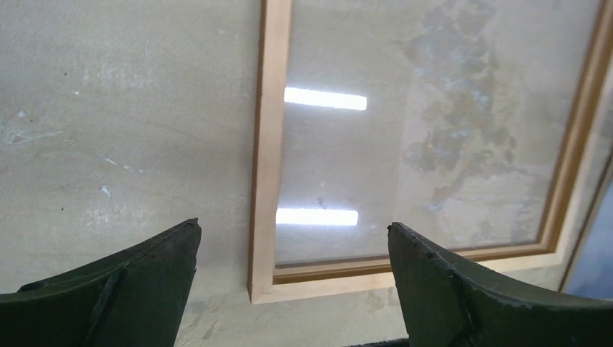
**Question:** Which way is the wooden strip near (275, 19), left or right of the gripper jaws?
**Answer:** left

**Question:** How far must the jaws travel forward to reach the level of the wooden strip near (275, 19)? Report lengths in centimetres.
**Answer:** 12.8

